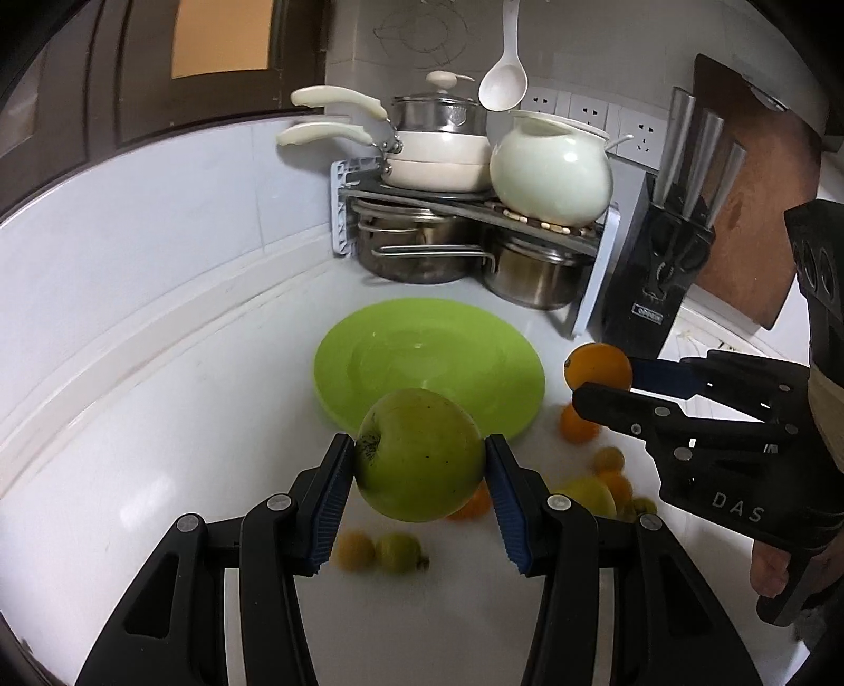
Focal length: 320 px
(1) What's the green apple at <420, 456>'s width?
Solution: 0.045 m.
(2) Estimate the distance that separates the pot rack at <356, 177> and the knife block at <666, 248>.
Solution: 0.442 m.
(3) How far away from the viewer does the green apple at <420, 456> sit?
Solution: 0.096 m.
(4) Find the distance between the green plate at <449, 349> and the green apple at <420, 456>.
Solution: 0.253 m.
